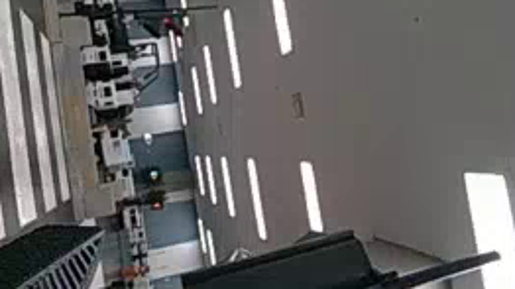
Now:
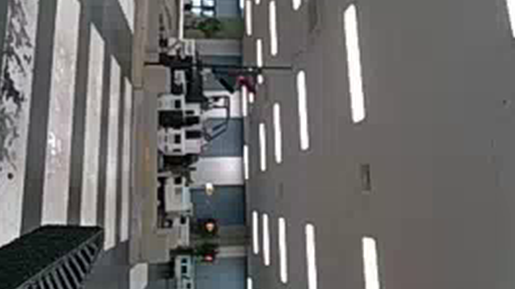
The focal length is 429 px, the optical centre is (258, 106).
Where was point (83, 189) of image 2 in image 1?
[12, 155]
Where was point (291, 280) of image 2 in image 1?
[239, 213]
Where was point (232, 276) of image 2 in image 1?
[183, 219]
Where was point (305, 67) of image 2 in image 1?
[231, 5]
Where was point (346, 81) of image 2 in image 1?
[272, 14]
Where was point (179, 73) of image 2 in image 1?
[100, 23]
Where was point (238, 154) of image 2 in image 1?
[173, 100]
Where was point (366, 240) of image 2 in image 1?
[304, 165]
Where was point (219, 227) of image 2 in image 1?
[163, 174]
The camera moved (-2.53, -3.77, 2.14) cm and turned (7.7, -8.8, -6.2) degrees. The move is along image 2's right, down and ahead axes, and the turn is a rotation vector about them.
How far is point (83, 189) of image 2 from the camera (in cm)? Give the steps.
In image 1: (12, 155)
Lens distortion: small
With the camera's turn undone = (12, 155) rotated by (-7.7, 8.8, 6.2) degrees = (83, 187)
Disparity in y = 187 - 189 = -2 px, too small to triangulate
Depth by eye ~ 385.0 cm
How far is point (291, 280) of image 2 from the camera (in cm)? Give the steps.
In image 1: (239, 213)
Lens distortion: small
With the camera's turn undone = (239, 213) rotated by (-7.7, 8.8, 6.2) degrees = (290, 278)
Disparity in y = 278 - 280 = -2 px, too small to triangulate
Depth by eye ~ 758.7 cm
